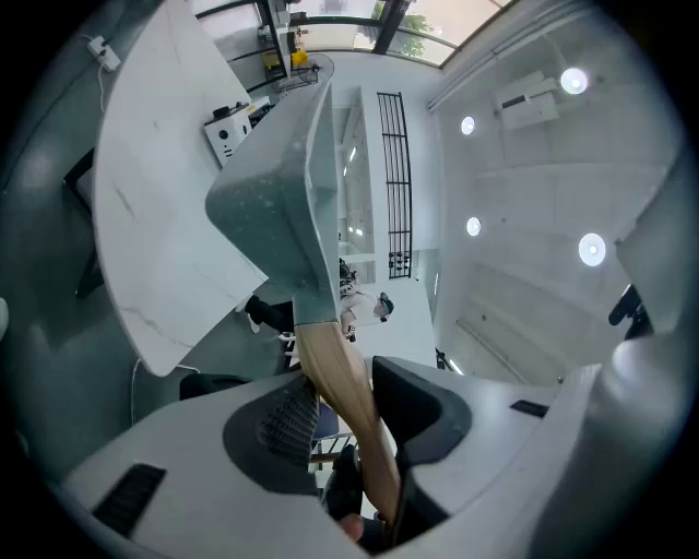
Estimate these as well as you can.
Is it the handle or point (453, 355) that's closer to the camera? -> the handle
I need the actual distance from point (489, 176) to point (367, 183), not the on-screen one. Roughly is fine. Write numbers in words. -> eleven feet
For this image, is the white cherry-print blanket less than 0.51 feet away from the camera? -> not in this picture
